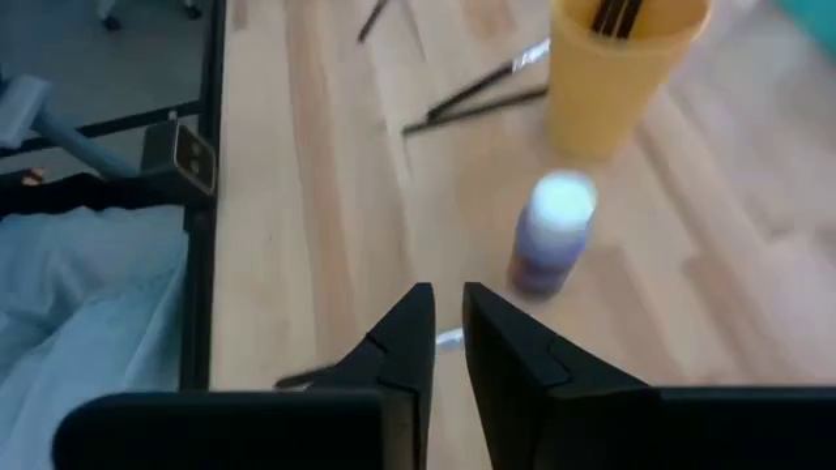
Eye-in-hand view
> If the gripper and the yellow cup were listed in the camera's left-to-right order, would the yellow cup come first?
no
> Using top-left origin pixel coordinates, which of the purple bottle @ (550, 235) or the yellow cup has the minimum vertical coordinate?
the yellow cup
